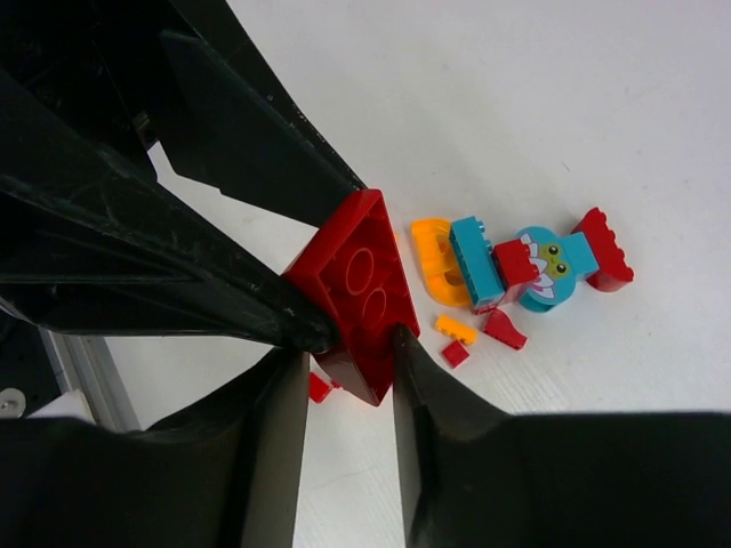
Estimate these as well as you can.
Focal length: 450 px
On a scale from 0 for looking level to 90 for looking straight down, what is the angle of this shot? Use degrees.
72

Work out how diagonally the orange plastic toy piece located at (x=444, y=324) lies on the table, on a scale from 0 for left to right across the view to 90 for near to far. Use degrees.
27

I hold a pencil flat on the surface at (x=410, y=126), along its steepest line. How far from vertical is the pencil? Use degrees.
90

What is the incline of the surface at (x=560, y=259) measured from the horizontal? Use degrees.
2

